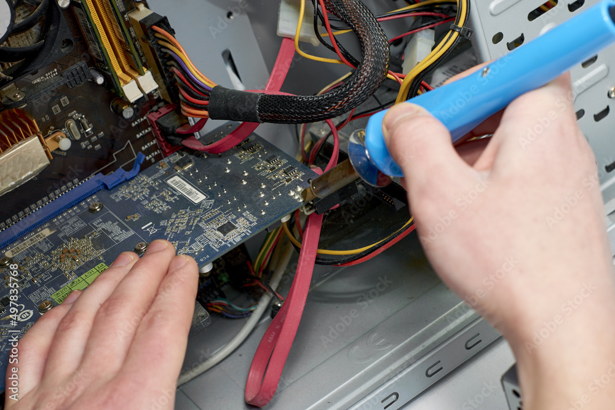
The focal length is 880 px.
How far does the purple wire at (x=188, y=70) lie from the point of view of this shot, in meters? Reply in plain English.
The distance between the lens and the purple wire at (x=188, y=70) is 0.427 m.

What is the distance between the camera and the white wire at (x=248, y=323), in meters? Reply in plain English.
The distance from the camera to the white wire at (x=248, y=323) comes out to 0.459 m.

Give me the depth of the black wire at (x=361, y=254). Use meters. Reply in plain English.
The camera is separated from the black wire at (x=361, y=254) by 0.434 m.

